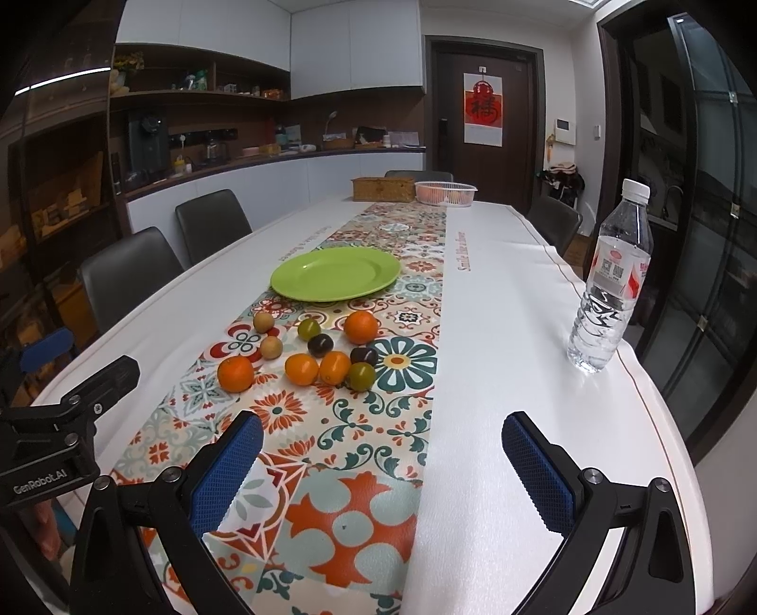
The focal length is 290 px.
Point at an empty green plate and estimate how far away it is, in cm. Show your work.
Position in the image: (336, 273)
Opposite edges: (270, 278), (400, 269)
Apparent span = √((400 - 270)² + (278 - 269)²) = 130 px
Real span ≈ 22.0 cm
Distance from the camera = focal length × real span / apparent span = 290 × 22.0 / 130 = 49.1 cm
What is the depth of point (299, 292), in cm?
42.3
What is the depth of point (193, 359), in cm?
31.8
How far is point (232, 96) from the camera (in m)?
1.25
